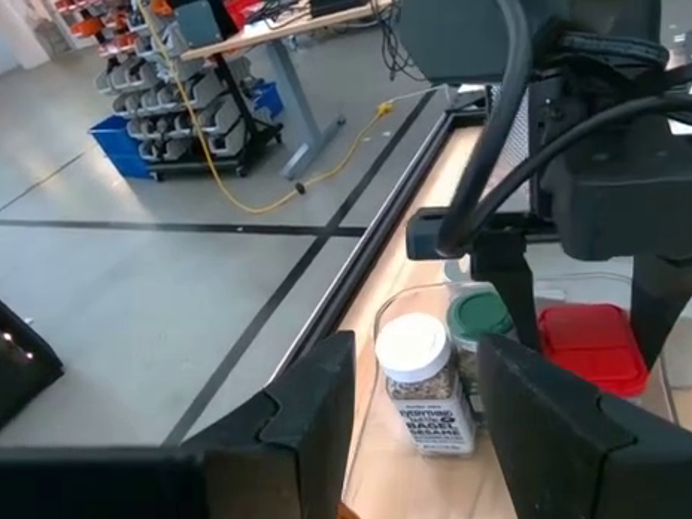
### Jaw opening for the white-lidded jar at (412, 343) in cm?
4.4

